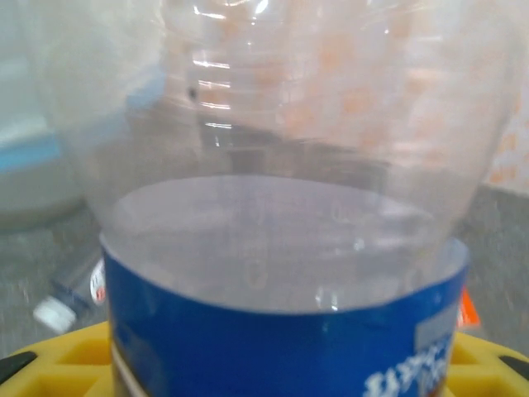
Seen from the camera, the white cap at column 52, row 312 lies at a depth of 281 millimeters.
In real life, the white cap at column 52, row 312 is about 33 millimeters long.
